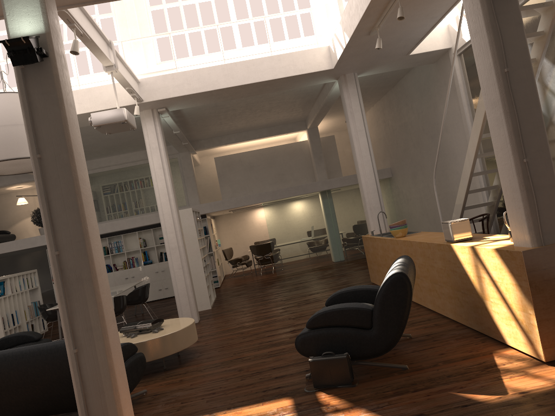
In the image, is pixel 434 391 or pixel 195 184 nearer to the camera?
pixel 434 391

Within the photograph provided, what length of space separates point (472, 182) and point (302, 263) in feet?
24.0

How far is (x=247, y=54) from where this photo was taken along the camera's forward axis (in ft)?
38.0

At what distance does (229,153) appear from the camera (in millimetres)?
21429

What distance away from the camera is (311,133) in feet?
58.0

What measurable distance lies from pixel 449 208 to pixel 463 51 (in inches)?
162

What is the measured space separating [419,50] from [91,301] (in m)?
9.02

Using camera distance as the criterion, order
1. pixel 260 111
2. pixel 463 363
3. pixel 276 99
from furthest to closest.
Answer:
pixel 260 111 > pixel 276 99 > pixel 463 363

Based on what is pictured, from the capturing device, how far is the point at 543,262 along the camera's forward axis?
4.87m

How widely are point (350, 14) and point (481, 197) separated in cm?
512

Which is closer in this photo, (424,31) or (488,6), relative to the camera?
(488,6)

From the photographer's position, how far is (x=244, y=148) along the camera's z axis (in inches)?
841

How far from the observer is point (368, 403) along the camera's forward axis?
15.6ft

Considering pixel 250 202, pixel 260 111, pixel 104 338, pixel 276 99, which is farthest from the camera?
pixel 250 202

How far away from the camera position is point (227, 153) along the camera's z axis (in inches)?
843

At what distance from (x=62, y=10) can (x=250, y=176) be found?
485 inches

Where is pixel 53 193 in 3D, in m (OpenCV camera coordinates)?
(-2.16, -0.14, 4.64)

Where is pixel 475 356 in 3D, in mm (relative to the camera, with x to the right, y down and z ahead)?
(2247, 1687, 5451)

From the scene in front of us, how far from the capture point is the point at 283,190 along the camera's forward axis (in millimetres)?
16644

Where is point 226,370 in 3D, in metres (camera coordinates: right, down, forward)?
(-0.72, 2.31, 6.84)

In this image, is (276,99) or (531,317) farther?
(276,99)

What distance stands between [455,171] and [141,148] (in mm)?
10508

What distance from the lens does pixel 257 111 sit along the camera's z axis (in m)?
14.8
